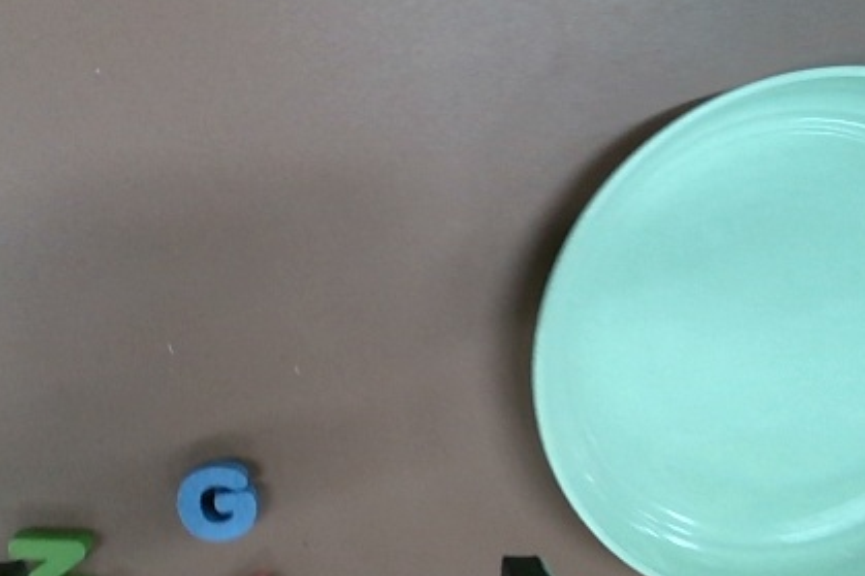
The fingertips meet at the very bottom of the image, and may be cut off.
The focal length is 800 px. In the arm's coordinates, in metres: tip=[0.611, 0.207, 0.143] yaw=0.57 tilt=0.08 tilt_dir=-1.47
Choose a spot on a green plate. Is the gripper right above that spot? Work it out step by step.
Green plate: at (769, 339)
Where the gripper would land: (301, 364)
Offset right in the image ≈ 0.178 m
Offset up in the image ≈ 0.008 m
Image right, in the arm's axes = (cos(yaw), sin(yaw)) = (cos(0.57), sin(0.57)) = (0.842, 0.540)
Image up, in the arm's axes = (-sin(yaw), cos(yaw)) = (-0.540, 0.842)
Move = offset right × image right + offset up × image up = 0.178 × (0.842, 0.540) + 0.008 × (-0.540, 0.842) = (0.146, 0.103) m
Target = tip + move = (0.611, 0.207) + (0.146, 0.103) = (0.757, 0.310) m
Distance to move = √(0.146² + 0.103²) = 0.179 m
Lined up (within 0.02 m)? 0.179 ≥ 0.02, so no
